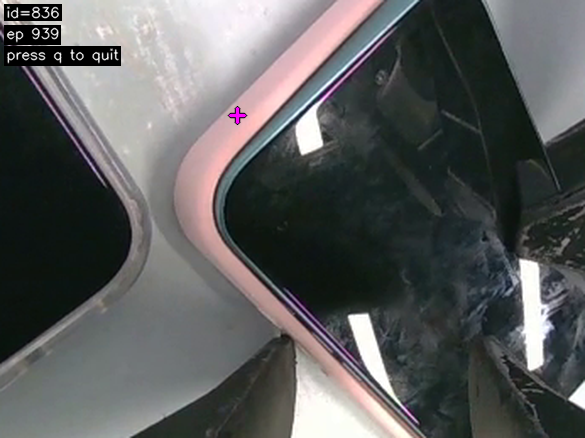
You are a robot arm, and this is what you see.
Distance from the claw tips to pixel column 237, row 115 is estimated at 6cm.
